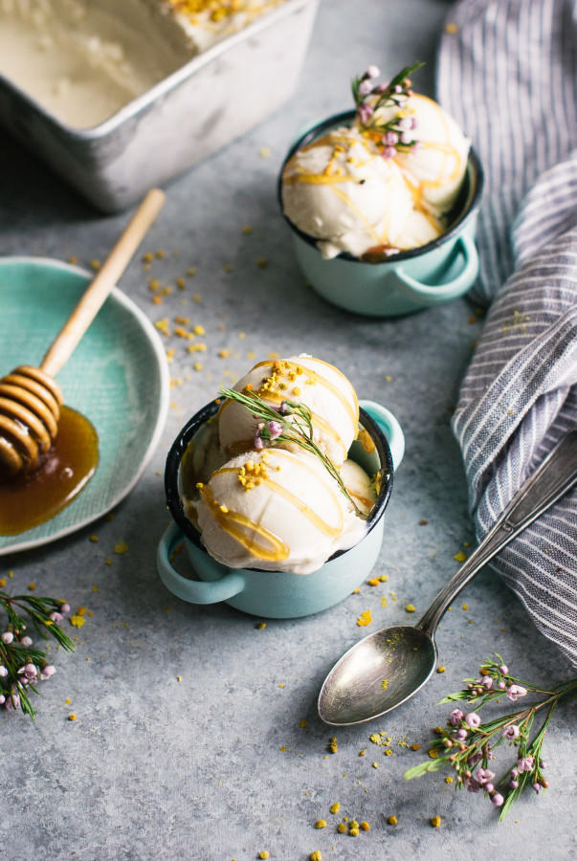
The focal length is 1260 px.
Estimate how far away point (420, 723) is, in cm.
53.3
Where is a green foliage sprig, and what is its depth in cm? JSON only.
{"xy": [287, 430], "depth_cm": 50.3}
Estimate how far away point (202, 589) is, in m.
0.510
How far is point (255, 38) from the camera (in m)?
0.649
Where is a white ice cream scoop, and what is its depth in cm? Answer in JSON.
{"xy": [276, 513], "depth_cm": 48.9}
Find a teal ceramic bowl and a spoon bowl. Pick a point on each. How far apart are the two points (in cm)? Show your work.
Teal ceramic bowl: at (279, 583), depth ≈ 51.6 cm
Spoon bowl: at (377, 675), depth ≈ 53.3 cm
Offset in the image plane ≈ 5.9 cm
Depth offset = 53.3 - 51.6 = 1.7 cm
Distance = √(offset in the image plane² + depth offset²) = √(5.9² + 1.7²) = 6.1 cm
